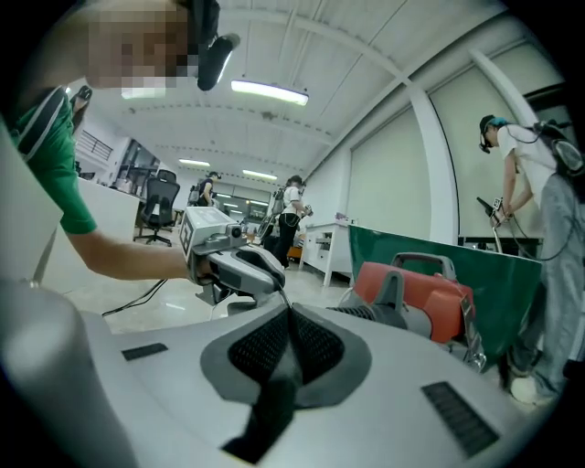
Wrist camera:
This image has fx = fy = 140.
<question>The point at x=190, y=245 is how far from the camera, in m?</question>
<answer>The point at x=190, y=245 appears at a camera distance of 0.180 meters.</answer>
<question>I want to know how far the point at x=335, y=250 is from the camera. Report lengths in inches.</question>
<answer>The point at x=335, y=250 has a depth from the camera of 62.8 inches.</answer>
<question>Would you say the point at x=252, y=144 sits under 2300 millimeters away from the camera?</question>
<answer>No.</answer>
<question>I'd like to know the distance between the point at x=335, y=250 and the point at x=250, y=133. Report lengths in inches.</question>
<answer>The direct distance between the point at x=335, y=250 and the point at x=250, y=133 works out to 134.4 inches.</answer>
